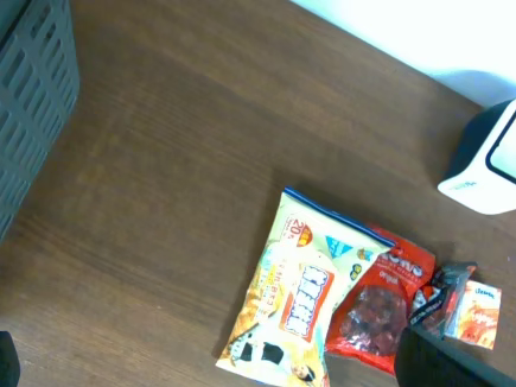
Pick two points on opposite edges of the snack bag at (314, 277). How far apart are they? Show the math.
Physical size ~ 20.4 cm
Edges: (273, 384), (339, 215)
Size in the image = sqrt((339 - 273)**2 + (384 - 215)**2) = 181 px
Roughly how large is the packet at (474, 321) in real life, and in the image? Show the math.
Physical size ~ 7.3 cm
Edges: (468, 342), (485, 285)
Size in the image = sqrt((485 - 468)**2 + (342 - 285)**2) = 59 px
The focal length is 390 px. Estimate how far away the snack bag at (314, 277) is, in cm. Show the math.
Depth = focal length * physical size / size in the image = 390 * 20.4 / 181 = 44.0 cm
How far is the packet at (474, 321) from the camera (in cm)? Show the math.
Depth = focal length * physical size / size in the image = 390 * 7.3 / 59 = 48.3 cm
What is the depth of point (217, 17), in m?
0.492
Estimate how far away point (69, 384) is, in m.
0.429
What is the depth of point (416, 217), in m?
0.501
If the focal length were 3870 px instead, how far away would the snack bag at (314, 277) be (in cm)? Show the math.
Depth = focal length * physical size / size in the image = 3870 * 20.4 / 181 = 436.2 cm
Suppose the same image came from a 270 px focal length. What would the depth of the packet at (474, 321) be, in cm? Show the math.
Depth = focal length * physical size / size in the image = 270 * 7.3 / 59 = 33.4 cm
